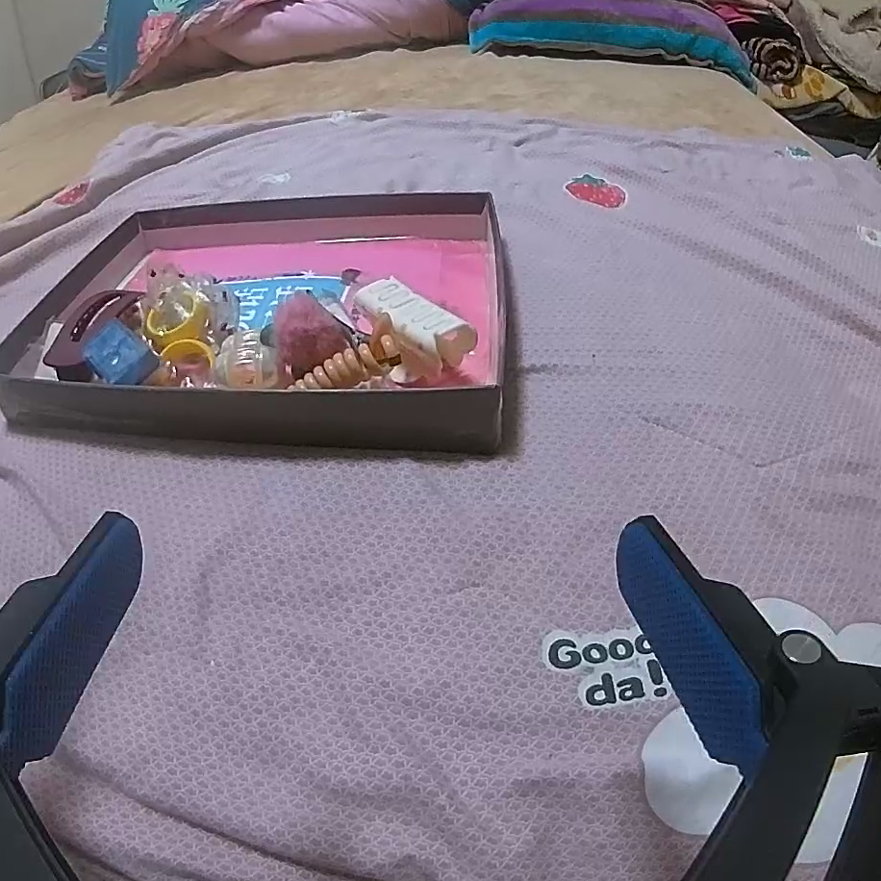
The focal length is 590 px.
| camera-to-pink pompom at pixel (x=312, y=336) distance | 29cm |
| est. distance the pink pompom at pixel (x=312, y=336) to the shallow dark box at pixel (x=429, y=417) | 7cm |
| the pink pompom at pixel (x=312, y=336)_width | 3cm |
